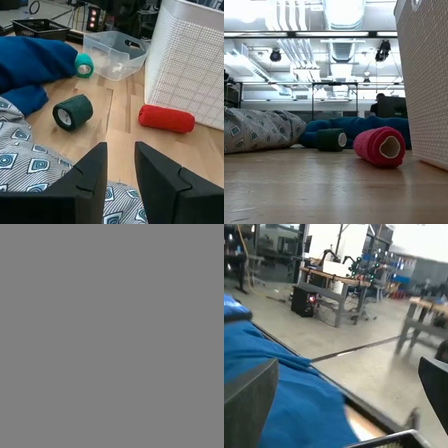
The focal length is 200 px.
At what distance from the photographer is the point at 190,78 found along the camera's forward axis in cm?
38.4

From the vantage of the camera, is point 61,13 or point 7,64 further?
point 61,13

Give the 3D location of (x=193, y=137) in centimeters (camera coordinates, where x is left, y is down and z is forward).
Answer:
(-16.2, 5.0, 40.8)

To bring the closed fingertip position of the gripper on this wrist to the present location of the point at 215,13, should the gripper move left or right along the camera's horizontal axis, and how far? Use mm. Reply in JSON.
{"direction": "right", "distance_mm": 153}

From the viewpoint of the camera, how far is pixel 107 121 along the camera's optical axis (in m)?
0.382

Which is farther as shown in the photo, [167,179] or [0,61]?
[0,61]

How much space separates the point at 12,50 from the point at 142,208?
0.329 meters

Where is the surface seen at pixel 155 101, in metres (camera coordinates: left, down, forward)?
(-0.089, -0.021, 0.423)

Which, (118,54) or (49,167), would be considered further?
(118,54)

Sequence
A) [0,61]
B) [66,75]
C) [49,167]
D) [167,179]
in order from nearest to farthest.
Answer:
[167,179] → [49,167] → [0,61] → [66,75]

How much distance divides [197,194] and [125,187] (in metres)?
0.135

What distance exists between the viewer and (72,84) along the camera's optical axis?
46.3 centimetres

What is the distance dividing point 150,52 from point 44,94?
34.0 cm

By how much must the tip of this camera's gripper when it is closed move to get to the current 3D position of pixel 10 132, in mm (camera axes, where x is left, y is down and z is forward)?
(103, -1, 78)

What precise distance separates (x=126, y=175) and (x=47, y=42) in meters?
0.315

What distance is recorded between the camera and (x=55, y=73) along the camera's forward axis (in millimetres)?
442

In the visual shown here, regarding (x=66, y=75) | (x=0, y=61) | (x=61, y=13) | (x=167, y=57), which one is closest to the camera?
(x=0, y=61)

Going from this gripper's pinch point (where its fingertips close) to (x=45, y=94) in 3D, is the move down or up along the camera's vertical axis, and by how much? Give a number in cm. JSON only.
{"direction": "up", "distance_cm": 5.2}

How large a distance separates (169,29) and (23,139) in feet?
0.972

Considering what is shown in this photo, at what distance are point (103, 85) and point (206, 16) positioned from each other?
25.8 centimetres

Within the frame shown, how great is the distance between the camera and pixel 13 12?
4.008 metres

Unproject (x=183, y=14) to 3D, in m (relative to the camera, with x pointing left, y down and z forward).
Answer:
(-0.113, -0.154, 0.322)

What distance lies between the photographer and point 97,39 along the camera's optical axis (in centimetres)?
60.2

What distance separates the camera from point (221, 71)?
1.212 feet

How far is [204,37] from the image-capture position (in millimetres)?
338

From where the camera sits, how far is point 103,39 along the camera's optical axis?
2.055 feet

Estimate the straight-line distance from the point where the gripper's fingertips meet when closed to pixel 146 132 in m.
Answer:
0.281
